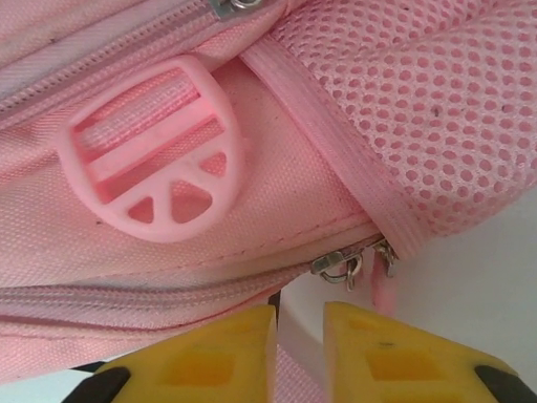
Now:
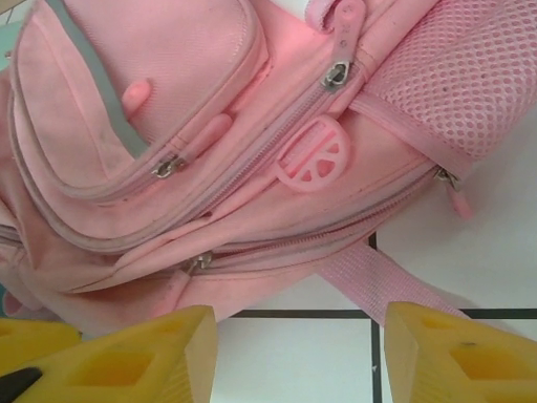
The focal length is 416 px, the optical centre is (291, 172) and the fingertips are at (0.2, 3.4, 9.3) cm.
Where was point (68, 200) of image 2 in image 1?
out of view
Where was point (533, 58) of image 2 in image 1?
out of view
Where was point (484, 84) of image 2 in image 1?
[503, 124]
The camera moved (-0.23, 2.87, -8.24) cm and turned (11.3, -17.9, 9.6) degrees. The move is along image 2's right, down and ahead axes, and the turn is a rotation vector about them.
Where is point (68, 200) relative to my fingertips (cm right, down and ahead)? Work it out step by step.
Same point in image 1: out of view, so can't triangulate
Depth ~ 22.2 cm
Right of the camera = (x - centre x) * depth / focal length = (68 - 291) * 22.2 / 416 = -11.9 cm
Down from the camera = (y - centre y) * depth / focal length = (200 - 172) * 22.2 / 416 = 1.5 cm
Offset = (right, down, depth) - fingertips = (-11.9, 1.5, 22.2) - (0.2, 3.4, 9.3) = (-12.1, -1.9, 12.9) cm
If I closed now, would that point be between the fingertips? no
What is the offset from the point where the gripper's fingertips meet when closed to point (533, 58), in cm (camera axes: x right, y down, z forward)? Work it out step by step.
Same point in image 1: out of view, so can't triangulate
Depth ~ 14.7 cm
Right of the camera ~ 8.7 cm
Down from the camera ~ -4.1 cm
Offset = (right, down, depth) - fingertips = (8.7, -4.1, 14.7) - (0.2, 3.4, 9.3) = (8.5, -7.5, 5.4) cm
If I closed now, would that point be between the fingertips? no
